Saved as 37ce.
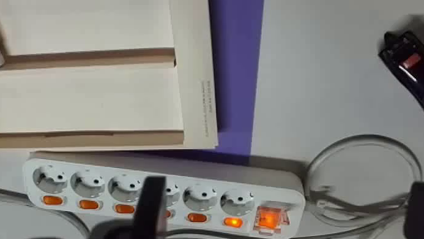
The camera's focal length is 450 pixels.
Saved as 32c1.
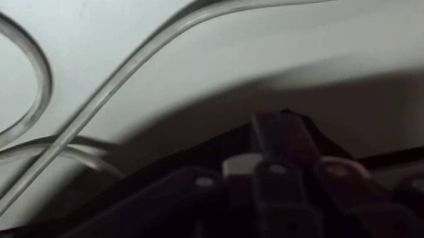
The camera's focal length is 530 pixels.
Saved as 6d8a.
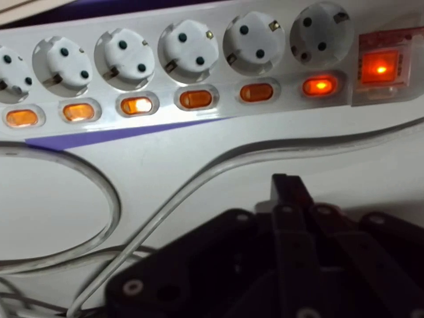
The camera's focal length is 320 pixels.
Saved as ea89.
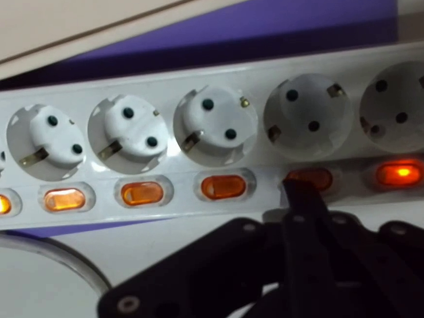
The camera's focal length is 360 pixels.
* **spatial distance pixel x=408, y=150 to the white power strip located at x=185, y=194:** 10.5 cm
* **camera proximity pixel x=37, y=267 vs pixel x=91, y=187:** pixel x=91, y=187
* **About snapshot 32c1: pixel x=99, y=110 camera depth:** 36.0 cm
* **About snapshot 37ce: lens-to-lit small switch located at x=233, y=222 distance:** 51.0 cm
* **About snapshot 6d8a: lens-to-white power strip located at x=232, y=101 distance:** 21.9 cm
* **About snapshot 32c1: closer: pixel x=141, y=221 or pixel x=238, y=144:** pixel x=141, y=221
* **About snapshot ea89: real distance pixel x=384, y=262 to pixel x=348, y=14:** 12.9 cm
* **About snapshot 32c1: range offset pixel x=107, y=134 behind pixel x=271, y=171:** 24.4 cm
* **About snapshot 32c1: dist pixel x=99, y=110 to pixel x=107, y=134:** 2.1 cm
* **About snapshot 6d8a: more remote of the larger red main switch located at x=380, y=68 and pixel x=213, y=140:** pixel x=213, y=140
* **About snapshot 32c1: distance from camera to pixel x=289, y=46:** 34.1 cm
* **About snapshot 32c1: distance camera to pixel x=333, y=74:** 35.4 cm
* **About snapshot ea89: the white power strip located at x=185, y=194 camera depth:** 17.6 cm
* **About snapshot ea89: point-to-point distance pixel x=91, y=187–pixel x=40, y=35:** 8.5 cm
